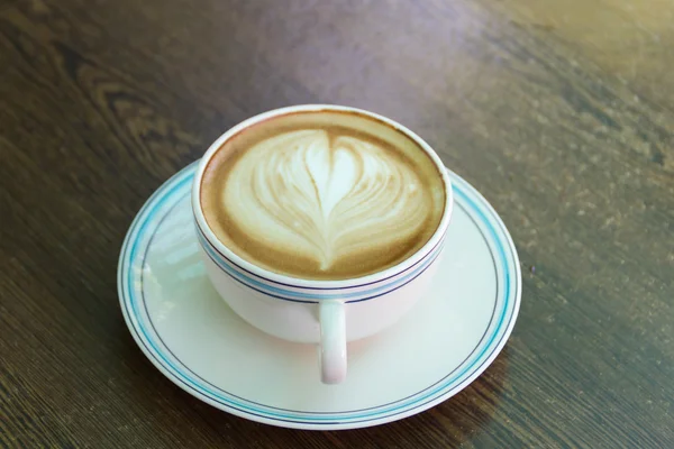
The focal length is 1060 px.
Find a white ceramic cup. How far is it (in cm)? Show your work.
Location: (318, 298)
Opposite edges: (201, 253), (424, 293)
Size in pixels = √((424 - 201)² + (293 - 253)²) = 227 px
Real size ≈ 8.2 cm
Depth = focal length × real size / size in pixels = 1060 × 8.2 / 227 = 38.3 cm
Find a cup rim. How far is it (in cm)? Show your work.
Location: (319, 282)
Opposite edges: (191, 196), (452, 210)
Size in pixels = √((452 - 191)² + (210 - 196)²) = 261 px
Real size ≈ 9.4 cm
Depth = focal length × real size / size in pixels = 1060 × 9.4 / 261 = 38.2 cm
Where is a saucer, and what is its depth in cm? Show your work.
Location: (293, 368)
Opposite edges: (125, 318), (509, 331)
Size in pixels = √((509 - 125)² + (331 - 318)²) = 384 px
Real size ≈ 15.0 cm
Depth = focal length × real size / size in pixels = 1060 × 15.0 / 384 = 41.4 cm
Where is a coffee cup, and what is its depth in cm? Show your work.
Location: (320, 223)
Opposite edges: (194, 179), (437, 264)
Size in pixels = √((437 - 194)² + (264 - 179)²) = 257 px
Real size ≈ 9.8 cm
Depth = focal length × real size / size in pixels = 1060 × 9.8 / 257 = 40.4 cm
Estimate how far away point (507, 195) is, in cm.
48.4
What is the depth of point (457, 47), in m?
0.57
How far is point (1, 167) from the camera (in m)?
0.47
